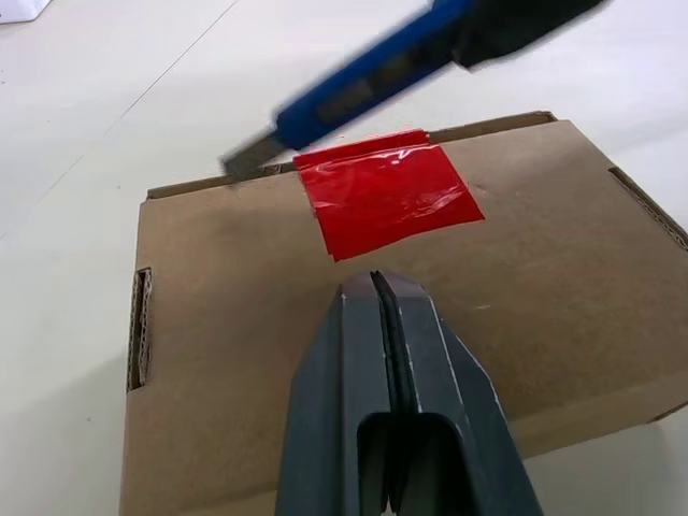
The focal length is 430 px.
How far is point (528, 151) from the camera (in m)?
0.142
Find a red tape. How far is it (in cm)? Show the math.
Location: (387, 191)
Opposite edges: (314, 209), (455, 169)
Size in pixels = sqrt((455 - 314)^2 + (209 - 169)^2) = 147 px
True size: about 4.9 cm
Depth = focal length * true size / size in pixels = 430 * 4.9 / 147 = 14.3 cm
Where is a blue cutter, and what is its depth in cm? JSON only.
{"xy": [366, 81], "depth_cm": 12.7}
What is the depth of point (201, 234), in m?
0.131
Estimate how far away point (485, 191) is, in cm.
13.4
